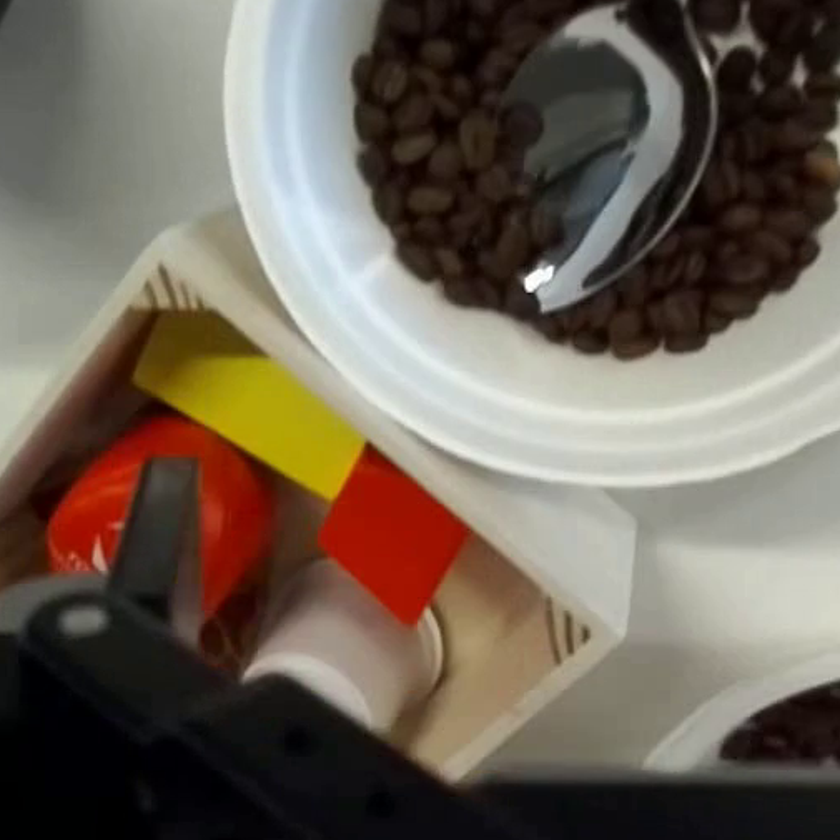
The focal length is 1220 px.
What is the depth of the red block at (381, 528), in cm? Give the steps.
Actual size: about 3.1 cm
Edges: (340, 493), (441, 580)
Apparent size = sqrt((441 - 340)^2 + (580 - 493)^2) = 133 px
Depth = focal length * actual size / apparent size = 1220 * 3.1 / 133 = 28.4 cm
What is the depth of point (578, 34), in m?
0.250
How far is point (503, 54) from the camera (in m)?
0.272
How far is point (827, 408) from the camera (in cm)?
23.3
